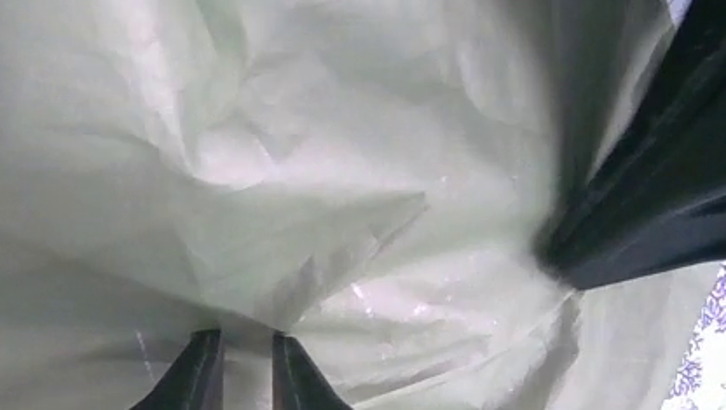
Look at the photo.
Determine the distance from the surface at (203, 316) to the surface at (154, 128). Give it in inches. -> 1.5 inches
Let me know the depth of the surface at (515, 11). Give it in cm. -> 15.6 centimetres
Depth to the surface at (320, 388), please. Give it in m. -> 0.111 metres
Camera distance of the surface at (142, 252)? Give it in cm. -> 12.9 centimetres
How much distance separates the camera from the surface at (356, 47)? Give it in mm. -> 142 millimetres
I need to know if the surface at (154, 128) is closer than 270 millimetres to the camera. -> yep
